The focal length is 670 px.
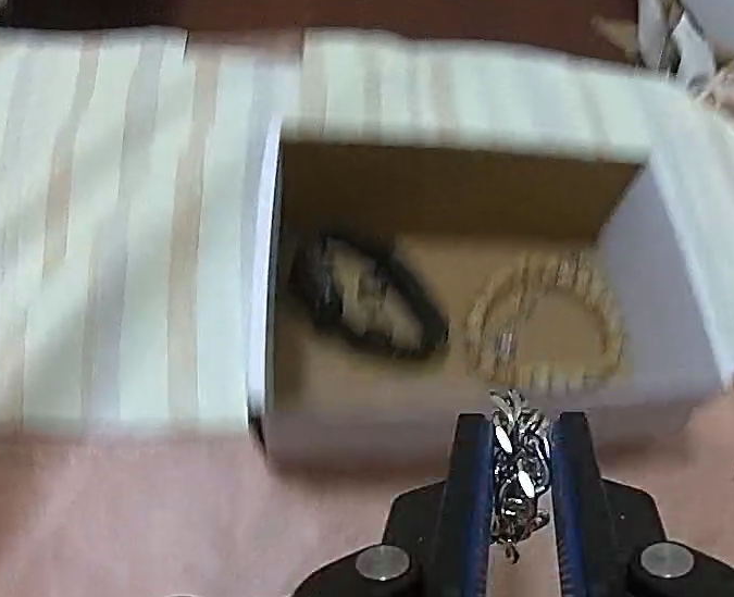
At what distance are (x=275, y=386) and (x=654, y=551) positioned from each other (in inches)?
8.83

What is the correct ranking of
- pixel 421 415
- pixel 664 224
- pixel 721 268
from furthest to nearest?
pixel 721 268, pixel 664 224, pixel 421 415

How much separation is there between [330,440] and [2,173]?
23.2cm

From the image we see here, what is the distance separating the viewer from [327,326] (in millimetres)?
295

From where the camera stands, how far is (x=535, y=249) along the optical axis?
33.8cm

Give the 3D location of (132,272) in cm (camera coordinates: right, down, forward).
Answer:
(-10.8, -1.0, 29.2)

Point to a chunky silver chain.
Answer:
(519, 475)

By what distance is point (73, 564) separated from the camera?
23.8 cm

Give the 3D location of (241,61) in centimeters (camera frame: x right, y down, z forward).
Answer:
(-7.9, -13.8, 37.7)

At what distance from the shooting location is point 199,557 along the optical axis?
0.248 m

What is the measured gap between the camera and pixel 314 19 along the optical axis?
1.088 m

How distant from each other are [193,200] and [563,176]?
0.586 feet

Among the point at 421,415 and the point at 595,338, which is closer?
the point at 421,415

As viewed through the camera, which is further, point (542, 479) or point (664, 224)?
point (664, 224)

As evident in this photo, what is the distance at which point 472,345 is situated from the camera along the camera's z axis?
1.004 ft

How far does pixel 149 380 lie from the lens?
11.06 inches

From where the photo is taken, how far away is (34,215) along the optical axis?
0.308m

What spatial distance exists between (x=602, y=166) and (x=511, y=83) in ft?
0.437
